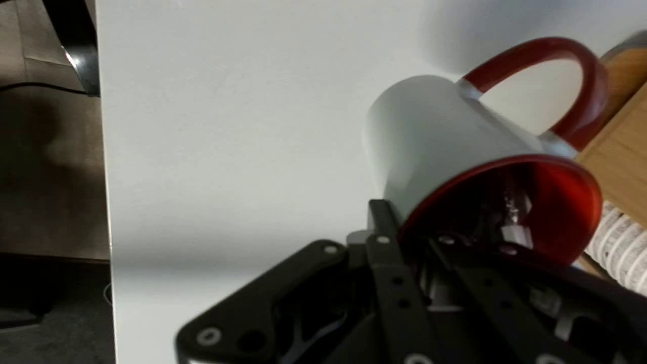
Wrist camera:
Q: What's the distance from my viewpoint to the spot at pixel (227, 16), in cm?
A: About 23.5 cm.
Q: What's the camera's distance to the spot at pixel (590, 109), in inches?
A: About 5.8 in.
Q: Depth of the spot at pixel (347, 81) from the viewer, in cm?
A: About 27.4 cm.
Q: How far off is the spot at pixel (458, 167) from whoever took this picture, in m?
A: About 0.135 m.
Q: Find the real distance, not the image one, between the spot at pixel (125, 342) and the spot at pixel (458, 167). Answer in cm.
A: About 40.9 cm.
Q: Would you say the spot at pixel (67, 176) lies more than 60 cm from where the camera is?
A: Yep.
